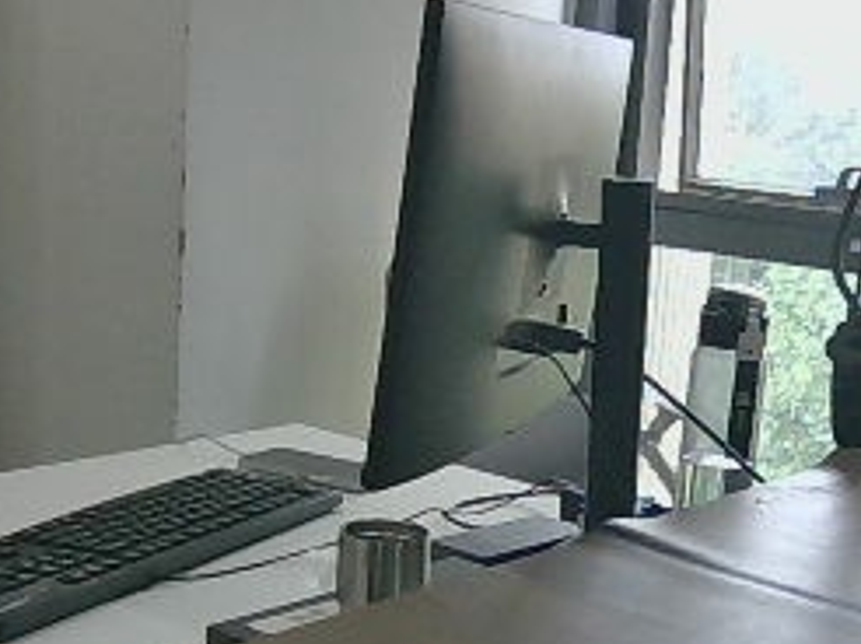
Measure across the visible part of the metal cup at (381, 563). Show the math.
Physical span ≈ 5.6 cm
Opposite edges: (337, 563), (428, 563)
Span in the image = 428 - 337 = 91 px
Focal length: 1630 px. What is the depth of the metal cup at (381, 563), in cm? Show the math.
Depth = focal length * physical span / span in the image = 1630 * 5.6 / 91 = 100.3 cm
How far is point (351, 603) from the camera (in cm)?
100.4
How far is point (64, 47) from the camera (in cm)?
249.6
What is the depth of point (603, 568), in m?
1.05
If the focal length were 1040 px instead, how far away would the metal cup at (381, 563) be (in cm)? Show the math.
Depth = focal length * physical span / span in the image = 1040 * 5.6 / 91 = 64.0 cm
